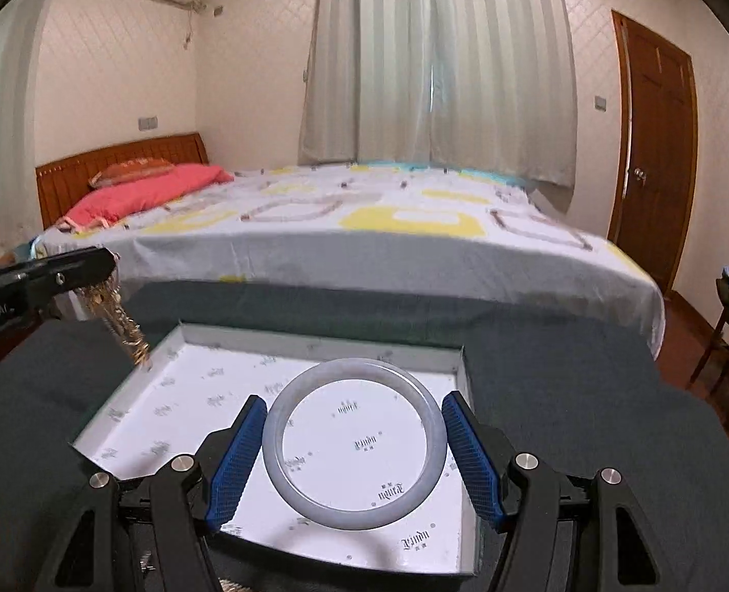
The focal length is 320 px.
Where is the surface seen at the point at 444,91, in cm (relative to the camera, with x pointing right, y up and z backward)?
(45.2, 115.6, -144.9)

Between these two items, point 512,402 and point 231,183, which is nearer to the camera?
point 512,402

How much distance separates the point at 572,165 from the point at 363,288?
173.8 cm

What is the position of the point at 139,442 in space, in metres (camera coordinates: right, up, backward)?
(-0.205, -0.129, -0.207)

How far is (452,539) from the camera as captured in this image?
15.3 cm

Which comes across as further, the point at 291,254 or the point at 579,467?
the point at 291,254

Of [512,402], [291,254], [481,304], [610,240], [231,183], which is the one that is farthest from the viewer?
[610,240]

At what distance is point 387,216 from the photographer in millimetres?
594

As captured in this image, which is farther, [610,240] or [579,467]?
[610,240]

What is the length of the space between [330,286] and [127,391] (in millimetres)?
353

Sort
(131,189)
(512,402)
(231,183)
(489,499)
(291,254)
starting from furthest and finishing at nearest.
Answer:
(231,183) → (131,189) → (291,254) → (512,402) → (489,499)

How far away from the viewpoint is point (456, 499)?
0.180m

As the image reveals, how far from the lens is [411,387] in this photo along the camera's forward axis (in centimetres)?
11.5

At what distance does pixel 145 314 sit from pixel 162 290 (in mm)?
97

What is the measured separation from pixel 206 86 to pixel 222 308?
7.265ft

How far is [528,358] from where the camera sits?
33.5cm

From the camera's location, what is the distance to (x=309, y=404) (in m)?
0.267

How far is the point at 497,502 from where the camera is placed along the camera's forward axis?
0.192ft

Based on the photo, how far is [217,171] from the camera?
1.451 metres

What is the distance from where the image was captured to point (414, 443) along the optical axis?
0.228m

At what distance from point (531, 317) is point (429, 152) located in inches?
58.80

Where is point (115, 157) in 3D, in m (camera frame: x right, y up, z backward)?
(-1.369, 0.817, -1.214)

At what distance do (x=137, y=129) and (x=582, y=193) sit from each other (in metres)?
2.782
